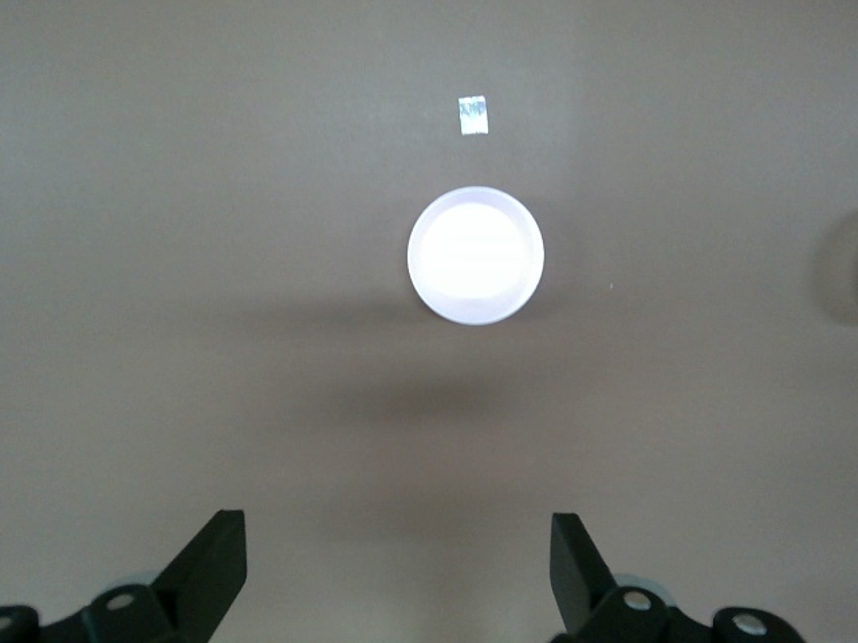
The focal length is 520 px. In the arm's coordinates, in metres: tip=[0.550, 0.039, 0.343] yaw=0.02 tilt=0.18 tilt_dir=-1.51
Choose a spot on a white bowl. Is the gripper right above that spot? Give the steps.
White bowl: pixel (477, 257)
Going straight down, the gripper lands at: (418, 296)
Error right in the image ≈ 0.057 m
Error up in the image ≈ 0.037 m
Image right, in the arm's axes = (cos(yaw), sin(yaw)) = (cos(0.02), sin(0.02)) = (1.000, 0.020)
Image up, in the arm's axes = (-sin(yaw), cos(yaw)) = (-0.020, 1.000)
Move = error right × image right + error up × image up = 0.057 × (1.000, 0.020) + 0.037 × (-0.020, 1.000) = (0.056, 0.038) m
Target = tip + move = (0.550, 0.039) + (0.056, 0.038) = (0.606, 0.077) m
Length of the move = √(0.056² + 0.038²) = 0.068 m
Lined up (within 0.02 m)? 0.068 ≥ 0.02, so no
